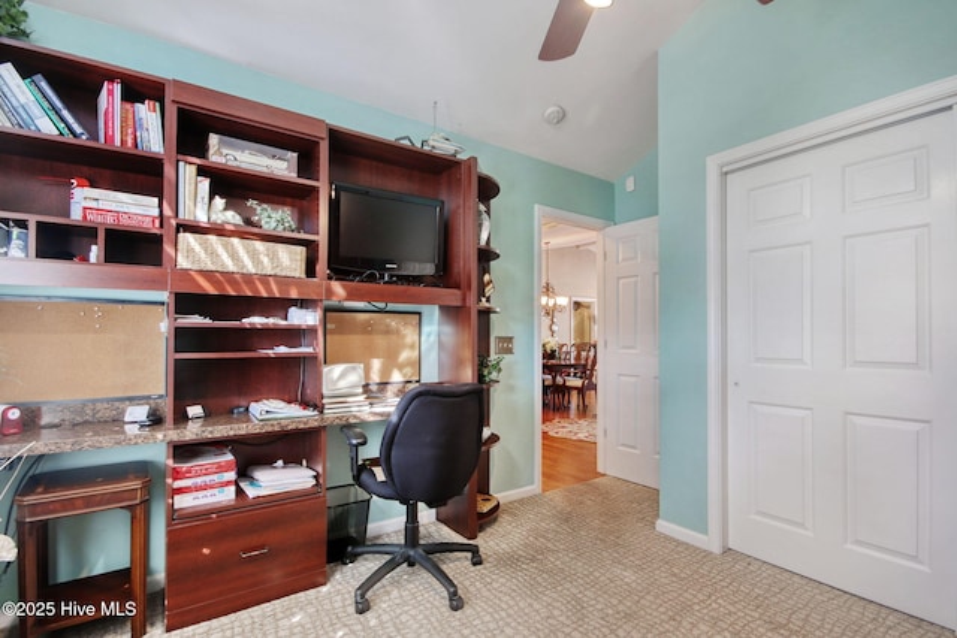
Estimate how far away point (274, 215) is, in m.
2.291
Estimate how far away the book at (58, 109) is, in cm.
181.8
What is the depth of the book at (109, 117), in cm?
190.3
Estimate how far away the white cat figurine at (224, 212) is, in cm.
212.3
